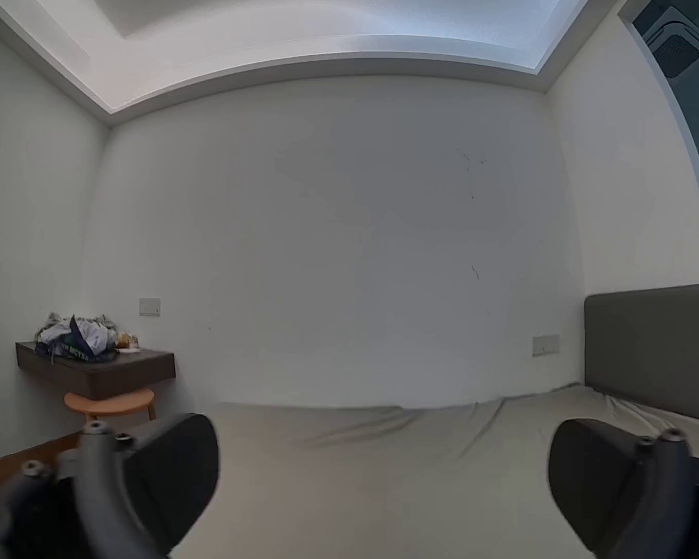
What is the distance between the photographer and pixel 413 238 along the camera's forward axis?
4.531 feet

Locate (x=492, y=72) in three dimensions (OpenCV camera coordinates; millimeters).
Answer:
(829, -1267, 1336)

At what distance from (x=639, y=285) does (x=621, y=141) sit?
69.9 cm

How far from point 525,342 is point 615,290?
54.4 cm

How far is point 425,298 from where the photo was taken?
1.35m

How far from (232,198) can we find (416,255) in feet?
3.31

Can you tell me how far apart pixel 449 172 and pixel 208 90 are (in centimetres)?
160.0

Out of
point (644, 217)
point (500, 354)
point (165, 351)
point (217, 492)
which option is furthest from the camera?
point (165, 351)

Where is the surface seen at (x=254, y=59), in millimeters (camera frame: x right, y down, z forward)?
(-652, -1382, 1474)

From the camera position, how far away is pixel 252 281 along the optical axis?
1.42 metres

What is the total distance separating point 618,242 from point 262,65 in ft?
7.09

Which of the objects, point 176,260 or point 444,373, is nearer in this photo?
point 444,373

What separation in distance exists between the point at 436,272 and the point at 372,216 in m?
0.41

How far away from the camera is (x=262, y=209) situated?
145.4cm

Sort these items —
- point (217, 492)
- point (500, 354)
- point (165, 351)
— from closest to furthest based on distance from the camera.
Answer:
1. point (217, 492)
2. point (500, 354)
3. point (165, 351)

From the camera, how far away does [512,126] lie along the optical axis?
1397mm

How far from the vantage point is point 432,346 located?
132.7 cm

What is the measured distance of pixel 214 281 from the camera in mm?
1440

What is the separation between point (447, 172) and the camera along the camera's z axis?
1400mm

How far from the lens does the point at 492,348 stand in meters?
1.30

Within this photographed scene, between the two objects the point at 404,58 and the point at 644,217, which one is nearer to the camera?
the point at 644,217

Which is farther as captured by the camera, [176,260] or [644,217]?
[176,260]

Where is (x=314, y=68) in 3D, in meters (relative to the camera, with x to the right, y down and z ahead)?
(-0.240, -1.224, 1.423)
